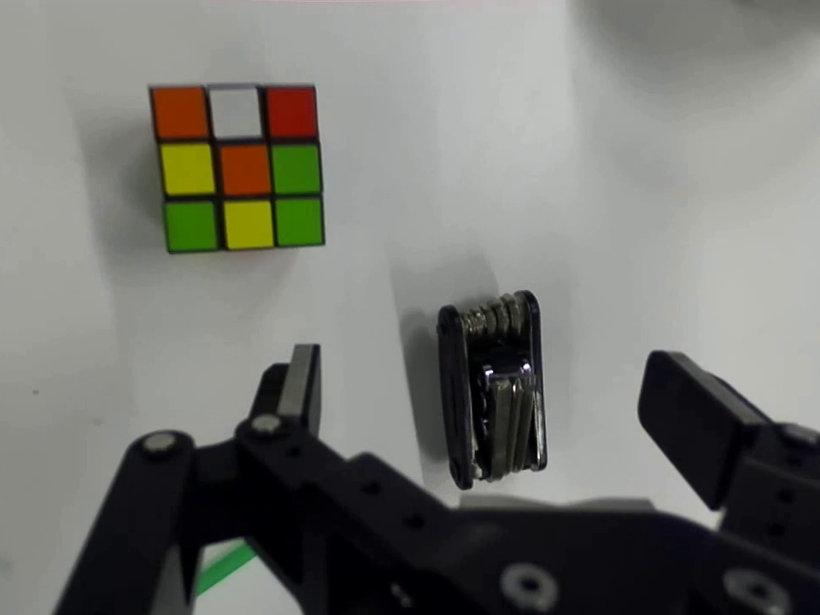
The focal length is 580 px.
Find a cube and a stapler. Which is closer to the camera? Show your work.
Cube: pixel (243, 172), depth ≈ 19.3 cm
Stapler: pixel (506, 402), depth ≈ 24.8 cm
Compare the depths: 19.3 < 24.8
Answer: cube
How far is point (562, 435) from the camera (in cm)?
29.8
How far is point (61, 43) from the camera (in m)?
0.224
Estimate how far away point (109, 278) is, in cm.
24.1
